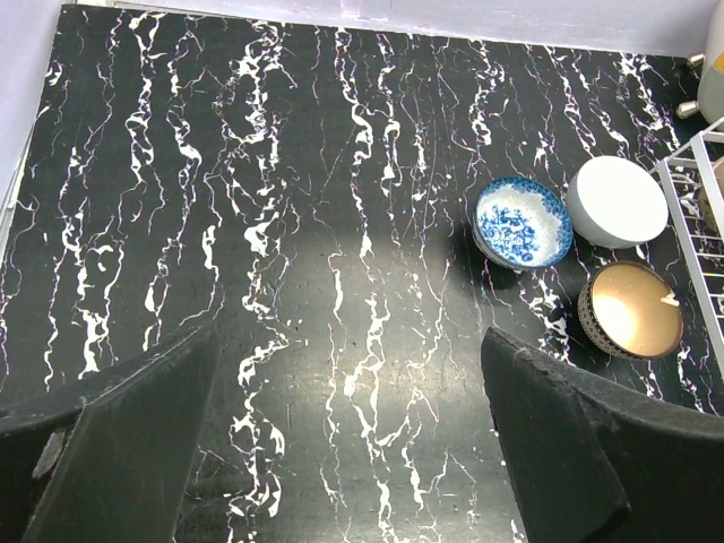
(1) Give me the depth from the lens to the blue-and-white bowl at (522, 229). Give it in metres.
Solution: 0.546 metres.
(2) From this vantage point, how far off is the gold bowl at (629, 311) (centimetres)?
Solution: 51.2 centimetres.
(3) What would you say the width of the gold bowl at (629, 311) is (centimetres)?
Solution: 10.8 centimetres.
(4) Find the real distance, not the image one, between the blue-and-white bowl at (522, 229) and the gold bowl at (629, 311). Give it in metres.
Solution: 0.155 metres.
